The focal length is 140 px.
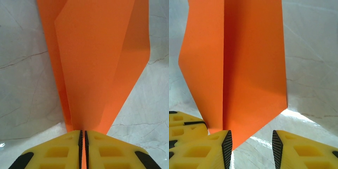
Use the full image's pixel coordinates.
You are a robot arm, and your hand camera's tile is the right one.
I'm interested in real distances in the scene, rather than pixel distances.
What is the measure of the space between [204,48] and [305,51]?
0.101m

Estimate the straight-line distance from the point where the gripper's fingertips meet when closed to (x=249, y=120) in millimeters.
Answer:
45

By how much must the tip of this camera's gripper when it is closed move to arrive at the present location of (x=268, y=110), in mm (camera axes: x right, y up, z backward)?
(14, 13, -28)

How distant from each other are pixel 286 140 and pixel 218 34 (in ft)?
0.341

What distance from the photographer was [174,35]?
0.172 meters

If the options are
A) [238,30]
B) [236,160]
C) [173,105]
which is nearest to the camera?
[238,30]

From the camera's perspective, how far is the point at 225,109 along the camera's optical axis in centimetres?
15.2

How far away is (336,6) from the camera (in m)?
0.073

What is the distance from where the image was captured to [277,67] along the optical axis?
0.103 meters

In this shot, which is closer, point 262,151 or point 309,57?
point 309,57

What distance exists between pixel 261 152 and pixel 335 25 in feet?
0.423

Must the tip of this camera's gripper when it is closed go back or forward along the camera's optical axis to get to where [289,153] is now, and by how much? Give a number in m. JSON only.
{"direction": "back", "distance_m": 0.032}

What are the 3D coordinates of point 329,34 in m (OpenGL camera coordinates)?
(0.043, 0.029, -0.079)

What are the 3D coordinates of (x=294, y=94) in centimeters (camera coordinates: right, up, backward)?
(3.0, -0.8, -10.2)

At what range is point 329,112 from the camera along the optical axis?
9.2cm

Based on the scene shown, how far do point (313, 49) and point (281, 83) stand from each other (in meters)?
0.032

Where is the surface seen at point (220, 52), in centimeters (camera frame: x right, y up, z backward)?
(-3.1, 3.0, -13.0)

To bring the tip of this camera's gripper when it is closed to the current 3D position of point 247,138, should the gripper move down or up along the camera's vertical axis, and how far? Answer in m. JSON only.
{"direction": "down", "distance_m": 0.023}

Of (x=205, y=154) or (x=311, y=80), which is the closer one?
(x=205, y=154)

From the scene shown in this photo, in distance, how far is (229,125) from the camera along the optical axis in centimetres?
15.7

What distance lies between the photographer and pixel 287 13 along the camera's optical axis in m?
0.088

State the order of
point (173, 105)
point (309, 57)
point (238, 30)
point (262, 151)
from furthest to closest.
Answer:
point (173, 105), point (262, 151), point (238, 30), point (309, 57)

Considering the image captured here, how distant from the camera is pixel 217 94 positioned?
152mm

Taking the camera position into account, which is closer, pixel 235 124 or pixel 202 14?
pixel 202 14

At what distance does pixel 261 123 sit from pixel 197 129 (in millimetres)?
65

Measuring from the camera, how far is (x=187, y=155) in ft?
0.206

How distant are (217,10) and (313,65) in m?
0.091
